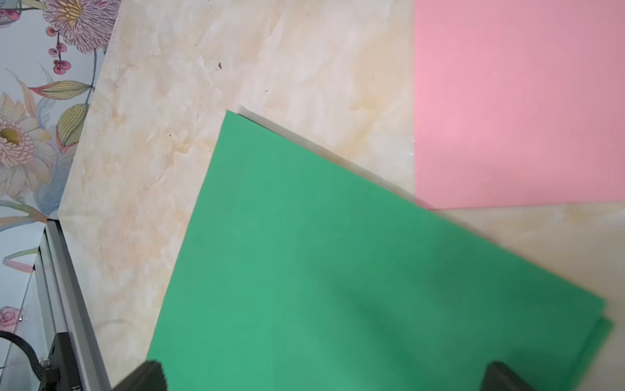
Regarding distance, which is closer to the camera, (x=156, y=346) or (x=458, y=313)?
(x=458, y=313)

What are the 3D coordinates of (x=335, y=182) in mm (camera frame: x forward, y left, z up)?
(141, -10, 5)

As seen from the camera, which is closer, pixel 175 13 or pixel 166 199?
pixel 166 199

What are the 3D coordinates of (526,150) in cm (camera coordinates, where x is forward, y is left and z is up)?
(9.8, -6.5, 1.3)

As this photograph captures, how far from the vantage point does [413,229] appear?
11.5 cm

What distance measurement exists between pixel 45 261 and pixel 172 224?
328mm

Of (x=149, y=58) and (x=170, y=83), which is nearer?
(x=170, y=83)

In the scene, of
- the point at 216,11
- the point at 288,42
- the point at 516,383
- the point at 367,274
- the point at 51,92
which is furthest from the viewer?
the point at 51,92

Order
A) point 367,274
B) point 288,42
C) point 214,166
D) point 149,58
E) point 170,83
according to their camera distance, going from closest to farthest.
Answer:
1. point 367,274
2. point 288,42
3. point 214,166
4. point 170,83
5. point 149,58

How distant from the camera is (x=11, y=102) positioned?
1.409 ft

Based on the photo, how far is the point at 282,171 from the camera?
0.164 m

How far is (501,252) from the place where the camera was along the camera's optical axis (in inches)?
3.78

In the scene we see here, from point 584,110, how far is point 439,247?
54 millimetres

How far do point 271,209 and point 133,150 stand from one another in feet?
0.659

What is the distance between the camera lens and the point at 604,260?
3.25 inches

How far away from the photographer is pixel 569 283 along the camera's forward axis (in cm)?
8.5

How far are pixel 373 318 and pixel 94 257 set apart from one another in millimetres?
316

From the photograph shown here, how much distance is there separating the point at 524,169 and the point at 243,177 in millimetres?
133

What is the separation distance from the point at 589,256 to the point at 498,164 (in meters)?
0.033

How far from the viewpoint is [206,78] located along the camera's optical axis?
0.235 metres

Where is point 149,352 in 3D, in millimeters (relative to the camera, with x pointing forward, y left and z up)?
(224, 109, -98)

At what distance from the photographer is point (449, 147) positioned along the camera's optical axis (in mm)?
113

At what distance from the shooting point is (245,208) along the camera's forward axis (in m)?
0.178
